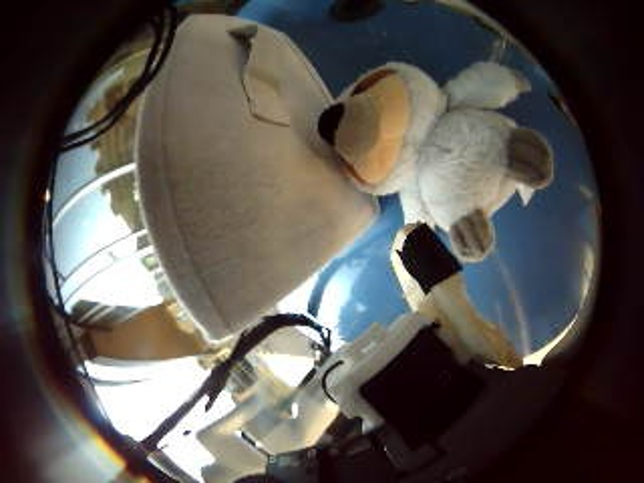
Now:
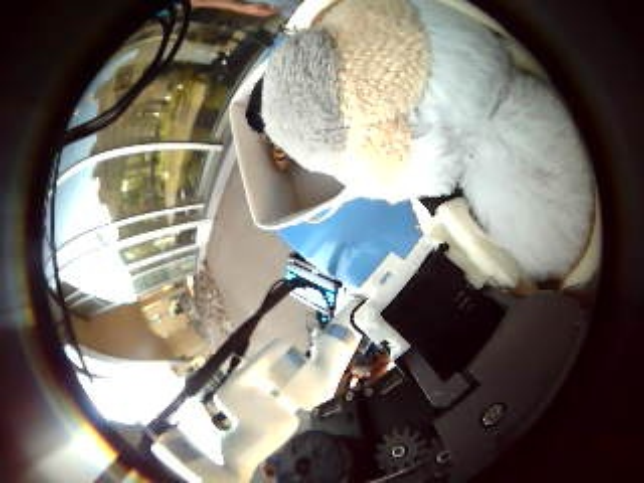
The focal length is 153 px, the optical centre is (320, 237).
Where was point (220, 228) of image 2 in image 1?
hidden
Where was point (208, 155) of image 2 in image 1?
hidden
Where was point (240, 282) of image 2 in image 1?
hidden
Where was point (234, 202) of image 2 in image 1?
hidden
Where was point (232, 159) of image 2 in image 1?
hidden
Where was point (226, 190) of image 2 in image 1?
hidden
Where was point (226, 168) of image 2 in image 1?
hidden
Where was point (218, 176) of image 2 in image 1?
hidden
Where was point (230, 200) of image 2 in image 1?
hidden
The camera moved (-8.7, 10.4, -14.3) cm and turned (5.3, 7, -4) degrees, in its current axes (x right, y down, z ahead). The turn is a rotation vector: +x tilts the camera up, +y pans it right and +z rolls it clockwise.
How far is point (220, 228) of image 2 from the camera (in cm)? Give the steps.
Same point in image 1: hidden, so can't triangulate
Estimated depth ~ 242.1 cm
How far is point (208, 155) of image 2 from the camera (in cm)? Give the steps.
Same point in image 1: hidden, so can't triangulate
Estimated depth ~ 157.2 cm
